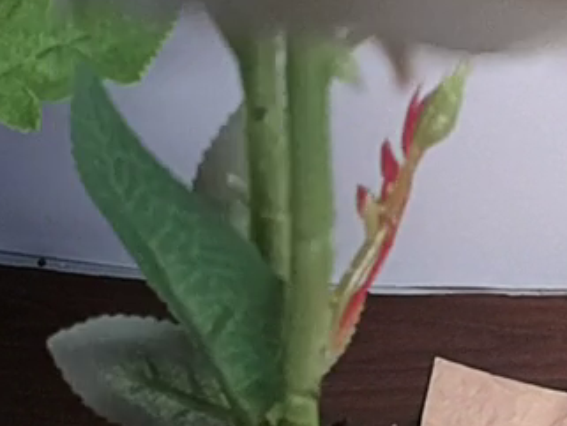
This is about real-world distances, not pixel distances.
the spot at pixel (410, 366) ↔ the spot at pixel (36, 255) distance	35.5 cm
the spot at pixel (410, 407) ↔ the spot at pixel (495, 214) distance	17.7 cm
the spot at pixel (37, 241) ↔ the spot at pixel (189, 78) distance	23.4 cm
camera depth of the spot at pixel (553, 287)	56.7 cm
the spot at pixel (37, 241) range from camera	51.7 cm
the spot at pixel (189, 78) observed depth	39.8 cm
